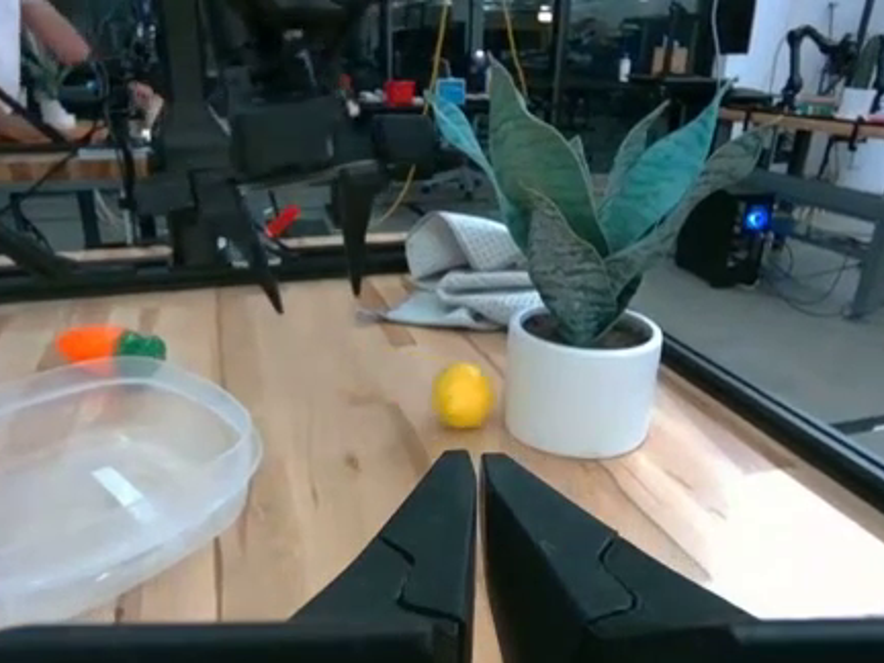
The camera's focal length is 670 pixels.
**Is the yellow lemon more than 0.06 metres wide from edge to edge? Write 1 for yes and 0 for no.**
0

**left or right: which way must the white pot seen at (580, 389) shift to be centred horizontally in the frame?**
left

